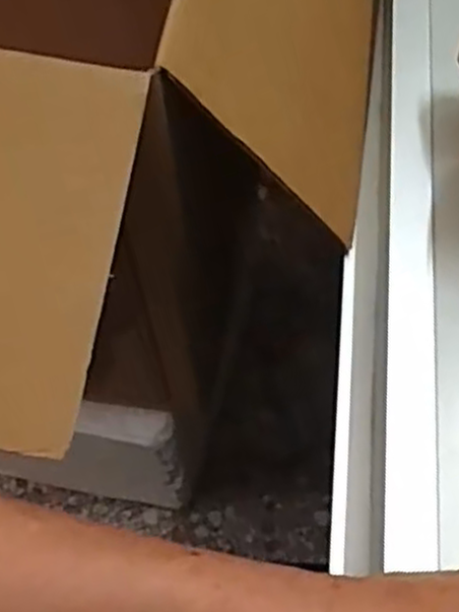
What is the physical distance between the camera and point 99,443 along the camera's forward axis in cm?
79.2

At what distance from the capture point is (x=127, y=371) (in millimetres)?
789

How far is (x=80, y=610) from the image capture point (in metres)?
0.299

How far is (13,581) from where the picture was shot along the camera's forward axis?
298 millimetres

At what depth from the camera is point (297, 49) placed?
0.525 m

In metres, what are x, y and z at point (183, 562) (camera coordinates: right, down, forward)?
(-0.017, 0.097, 0.303)

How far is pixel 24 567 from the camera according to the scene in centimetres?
29.9

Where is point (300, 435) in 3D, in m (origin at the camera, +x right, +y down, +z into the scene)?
(0.094, 0.170, 1.027)

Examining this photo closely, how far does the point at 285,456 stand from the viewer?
3.358 feet

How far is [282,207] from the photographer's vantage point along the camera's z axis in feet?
3.981

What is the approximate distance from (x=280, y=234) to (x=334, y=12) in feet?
2.227

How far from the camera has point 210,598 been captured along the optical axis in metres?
0.293

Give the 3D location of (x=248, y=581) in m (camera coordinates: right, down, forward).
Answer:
(0.008, 0.103, 0.298)
